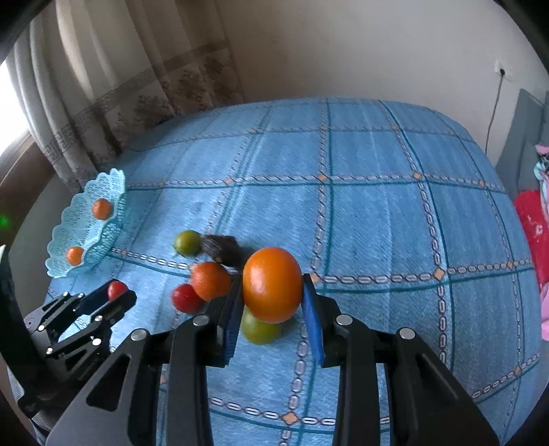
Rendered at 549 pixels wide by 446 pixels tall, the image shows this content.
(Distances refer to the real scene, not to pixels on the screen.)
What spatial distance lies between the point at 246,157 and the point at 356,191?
0.169m

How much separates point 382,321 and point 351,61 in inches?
42.34

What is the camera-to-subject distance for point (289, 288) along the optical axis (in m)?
0.103

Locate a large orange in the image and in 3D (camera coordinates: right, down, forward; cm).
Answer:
(272, 285), at (0.0, 2.9, 10.2)

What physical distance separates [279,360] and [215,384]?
0.063 metres

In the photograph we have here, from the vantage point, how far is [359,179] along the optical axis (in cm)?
24.1

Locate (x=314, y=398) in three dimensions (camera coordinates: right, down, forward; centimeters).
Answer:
(3.3, 13.7, 12.6)

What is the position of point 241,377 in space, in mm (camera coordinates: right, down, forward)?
(-26, 128, 146)

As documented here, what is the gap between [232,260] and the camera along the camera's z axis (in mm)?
193

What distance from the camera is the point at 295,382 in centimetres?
13.7

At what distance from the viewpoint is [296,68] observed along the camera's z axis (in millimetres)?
825

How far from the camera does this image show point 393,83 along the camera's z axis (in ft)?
2.419

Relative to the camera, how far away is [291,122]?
13.88 inches

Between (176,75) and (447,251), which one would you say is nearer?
(447,251)

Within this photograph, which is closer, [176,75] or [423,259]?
[423,259]

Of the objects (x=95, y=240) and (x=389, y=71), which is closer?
(x=95, y=240)

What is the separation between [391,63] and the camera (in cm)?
65.6

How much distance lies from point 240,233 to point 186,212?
90 mm
